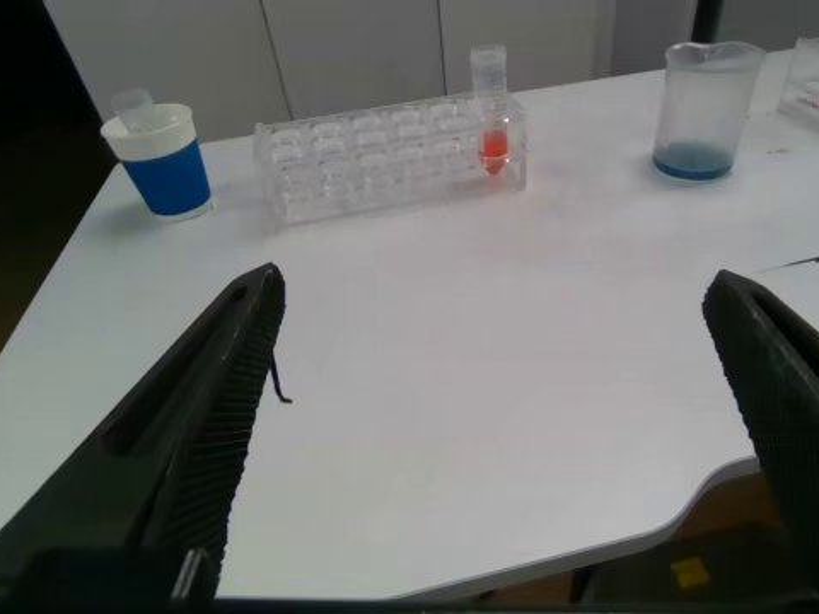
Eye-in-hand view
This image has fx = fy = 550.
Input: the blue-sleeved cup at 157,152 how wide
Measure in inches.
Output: 2.6 inches.
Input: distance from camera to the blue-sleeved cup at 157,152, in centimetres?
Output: 48.1 centimetres.
